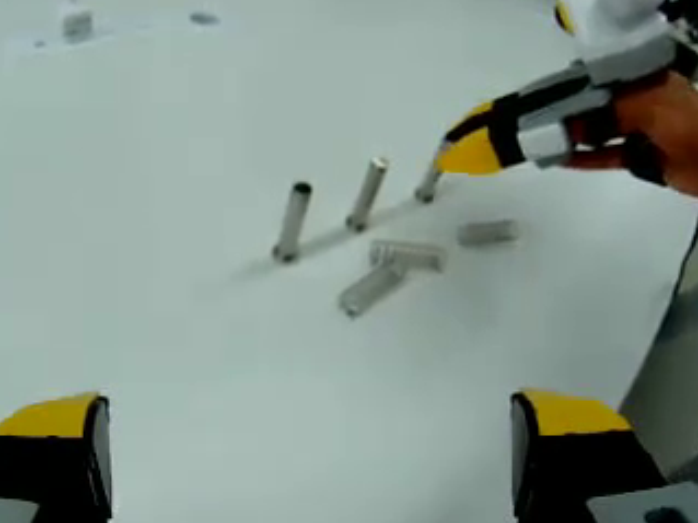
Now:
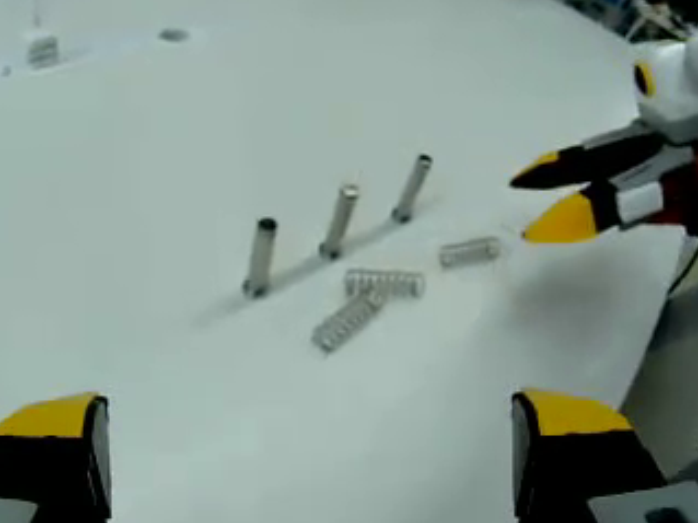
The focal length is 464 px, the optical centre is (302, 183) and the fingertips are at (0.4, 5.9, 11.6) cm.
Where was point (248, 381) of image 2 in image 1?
[274, 343]
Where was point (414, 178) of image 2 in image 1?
[437, 160]
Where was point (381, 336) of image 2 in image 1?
[404, 307]
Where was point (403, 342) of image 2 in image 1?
[425, 314]
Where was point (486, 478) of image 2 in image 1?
[491, 470]
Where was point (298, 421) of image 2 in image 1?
[322, 384]
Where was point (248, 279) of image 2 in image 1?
[278, 243]
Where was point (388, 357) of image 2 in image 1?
[410, 329]
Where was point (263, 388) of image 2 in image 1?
[289, 350]
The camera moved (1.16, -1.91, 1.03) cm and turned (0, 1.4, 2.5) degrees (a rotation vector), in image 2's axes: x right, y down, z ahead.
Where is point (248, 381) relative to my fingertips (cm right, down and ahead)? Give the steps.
Match in image 1: (274, 343)
Lens distortion: too large to triangulate
Depth by eye: about 23.2 cm
Right of the camera: about -2.9 cm
Down from the camera: about 10.7 cm
From the fingertips = (right, down, depth) - fingertips = (-2.9, 10.7, 23.2) - (0.4, 5.9, 11.6) = (-3.3, 4.8, 11.6) cm
Between the fingers? no
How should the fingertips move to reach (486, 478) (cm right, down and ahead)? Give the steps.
Match in image 1: (491, 470)
Lens distortion: too large to triangulate
Depth by eye: about 20.4 cm
Right of the camera: about 10.2 cm
Down from the camera: about 16.3 cm
From the fingertips = (right, down, depth) - fingertips = (10.2, 16.3, 20.4) - (0.4, 5.9, 11.6) = (9.8, 10.4, 8.8) cm
Between the fingers? no
